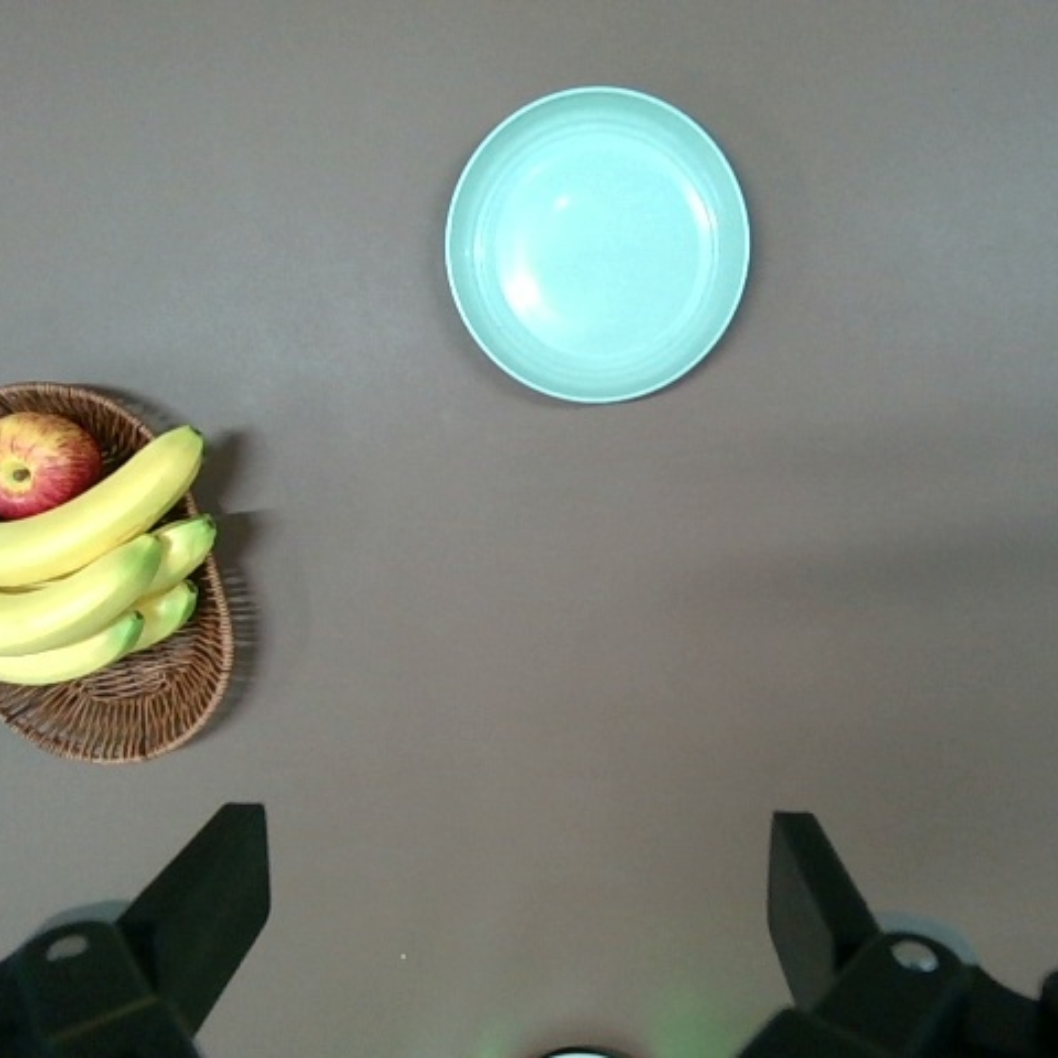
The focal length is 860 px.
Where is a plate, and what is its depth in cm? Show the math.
Location: (598, 214)
Opposite edges: (597, 87), (597, 402)
Apparent size = 402 - 87 = 315 px
Physical size ≈ 19.9 cm
Depth = focal length * physical size / apparent size = 860 * 19.9 / 315 = 54.3 cm
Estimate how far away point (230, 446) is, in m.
0.609
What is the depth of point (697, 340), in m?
0.573
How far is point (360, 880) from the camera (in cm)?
67.5
